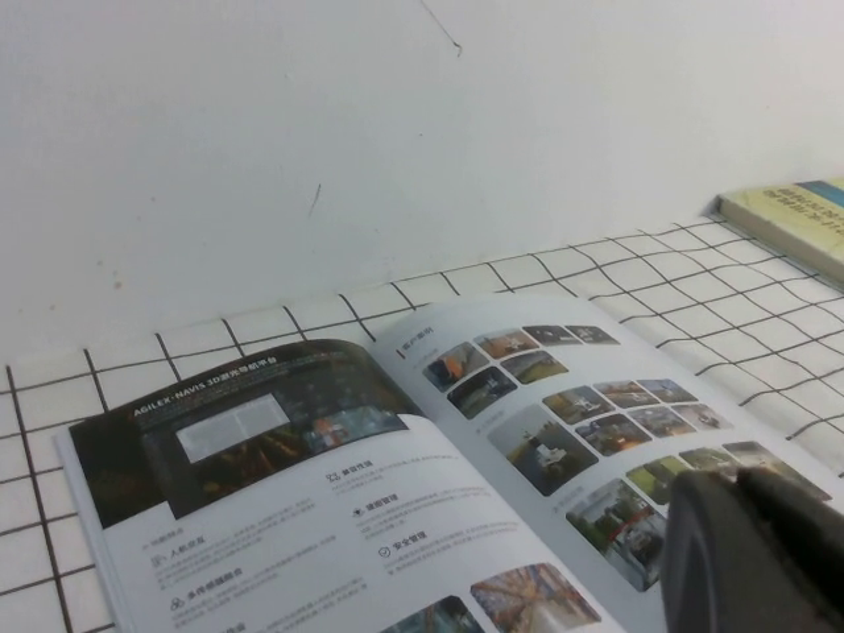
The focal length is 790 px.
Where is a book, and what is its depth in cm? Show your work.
Pixel: (464, 475)
Edge pixels: (63, 463), (819, 463)
Span in pixels = 819 - 63 = 756 px
Physical span ≈ 48.1 cm
Depth = focal length * physical span / span in pixels = 790 * 48.1 / 756 = 50.3 cm
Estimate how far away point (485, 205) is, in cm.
70.6
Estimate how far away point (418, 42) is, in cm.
58.7
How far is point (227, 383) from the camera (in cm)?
53.0
